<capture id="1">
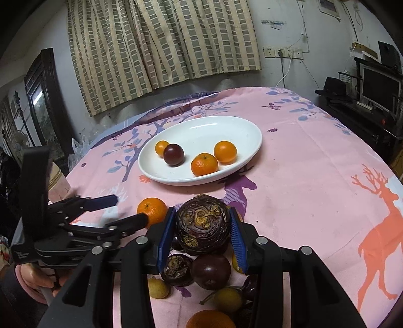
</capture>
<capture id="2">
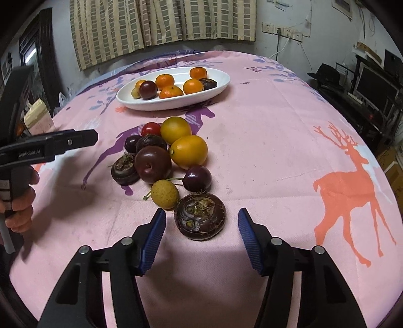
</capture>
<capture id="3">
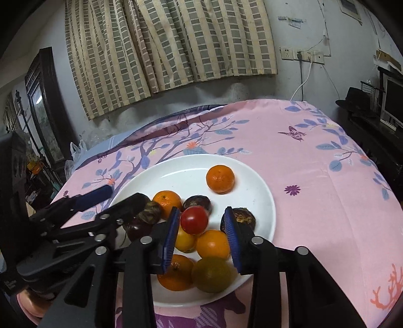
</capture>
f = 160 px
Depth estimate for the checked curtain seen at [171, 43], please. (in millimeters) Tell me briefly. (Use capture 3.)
Roughly 624 millimetres from the viewpoint.
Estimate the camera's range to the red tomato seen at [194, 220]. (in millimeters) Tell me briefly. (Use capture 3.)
I'd estimate 140 millimetres.
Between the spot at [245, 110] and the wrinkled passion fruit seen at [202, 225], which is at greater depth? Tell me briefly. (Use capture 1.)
The spot at [245, 110], I'd say.
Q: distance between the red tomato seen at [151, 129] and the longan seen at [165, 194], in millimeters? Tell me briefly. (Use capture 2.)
That's roughly 103 millimetres.
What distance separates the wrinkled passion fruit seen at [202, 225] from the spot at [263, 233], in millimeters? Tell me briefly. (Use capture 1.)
Close to 96 millimetres.
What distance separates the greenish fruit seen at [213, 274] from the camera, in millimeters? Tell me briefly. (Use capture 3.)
Estimated at 112 millimetres.
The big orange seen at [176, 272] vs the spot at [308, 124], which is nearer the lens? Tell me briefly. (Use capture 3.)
That would be the big orange seen at [176, 272].
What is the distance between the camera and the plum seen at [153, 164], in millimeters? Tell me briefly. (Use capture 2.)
Maybe 141 millimetres.
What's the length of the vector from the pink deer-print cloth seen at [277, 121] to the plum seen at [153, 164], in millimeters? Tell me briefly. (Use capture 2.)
Looks like 199 millimetres.
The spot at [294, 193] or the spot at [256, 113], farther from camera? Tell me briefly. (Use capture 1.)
The spot at [256, 113] lies farther out.
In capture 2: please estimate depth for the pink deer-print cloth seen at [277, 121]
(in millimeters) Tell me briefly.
The pink deer-print cloth seen at [277, 121] sits about 220 millimetres away.
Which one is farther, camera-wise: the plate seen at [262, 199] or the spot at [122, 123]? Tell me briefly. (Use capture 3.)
The spot at [122, 123] sits farther back.
